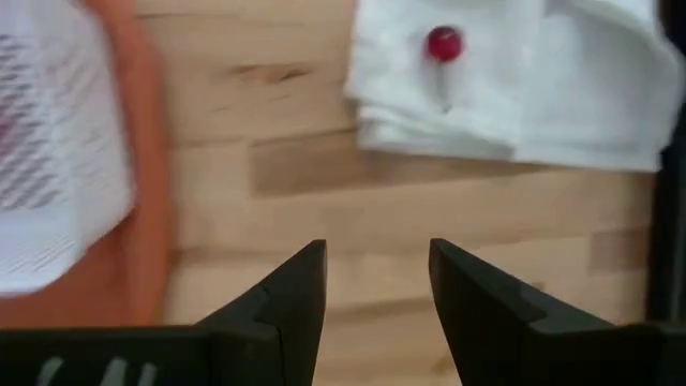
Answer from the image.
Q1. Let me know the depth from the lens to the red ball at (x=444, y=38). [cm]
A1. Depth: 21.5 cm.

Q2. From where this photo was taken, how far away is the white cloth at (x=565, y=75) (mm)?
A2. Roughly 251 mm.

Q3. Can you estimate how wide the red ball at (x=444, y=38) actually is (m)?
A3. It measures about 0.022 m.

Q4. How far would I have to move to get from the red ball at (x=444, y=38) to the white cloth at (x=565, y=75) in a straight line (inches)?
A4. My estimate is 4.2 in.

